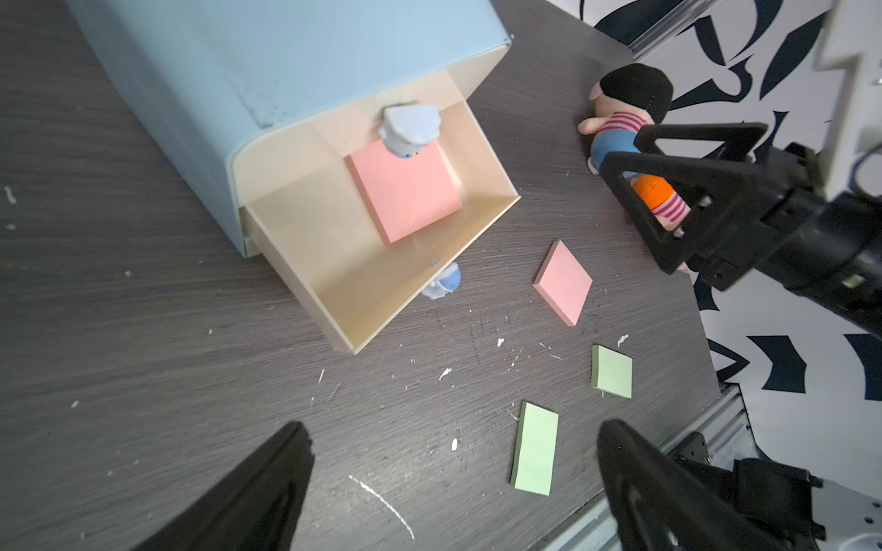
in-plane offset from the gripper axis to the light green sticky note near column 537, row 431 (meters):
right: 0.097, down: 0.216
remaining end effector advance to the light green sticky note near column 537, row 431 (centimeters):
16.1
